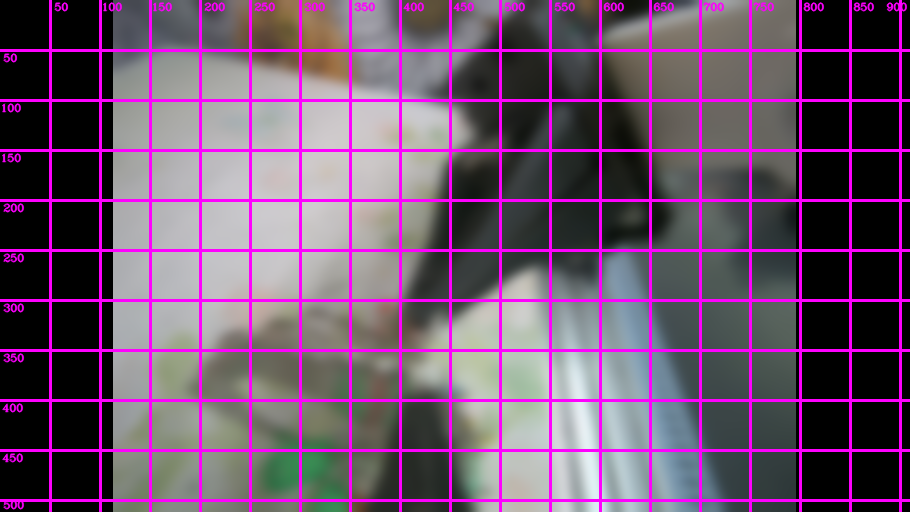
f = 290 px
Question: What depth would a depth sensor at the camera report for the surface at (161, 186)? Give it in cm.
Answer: 30.2 cm

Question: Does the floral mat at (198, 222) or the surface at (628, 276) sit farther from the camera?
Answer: the surface at (628, 276)

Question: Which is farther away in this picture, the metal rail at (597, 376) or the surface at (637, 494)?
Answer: the metal rail at (597, 376)

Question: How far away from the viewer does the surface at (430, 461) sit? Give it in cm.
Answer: 6.7 cm

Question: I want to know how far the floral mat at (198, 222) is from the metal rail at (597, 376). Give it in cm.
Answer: 44.1 cm

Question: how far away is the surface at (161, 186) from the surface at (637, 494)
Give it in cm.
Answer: 55.2 cm

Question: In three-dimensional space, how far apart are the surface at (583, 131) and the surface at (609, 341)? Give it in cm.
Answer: 28.0 cm

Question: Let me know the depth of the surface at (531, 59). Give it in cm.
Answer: 9.2 cm

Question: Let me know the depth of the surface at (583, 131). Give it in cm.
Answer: 9.6 cm

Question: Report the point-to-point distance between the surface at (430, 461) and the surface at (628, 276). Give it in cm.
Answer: 38.2 cm

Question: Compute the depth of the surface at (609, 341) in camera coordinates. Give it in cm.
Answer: 32.2 cm

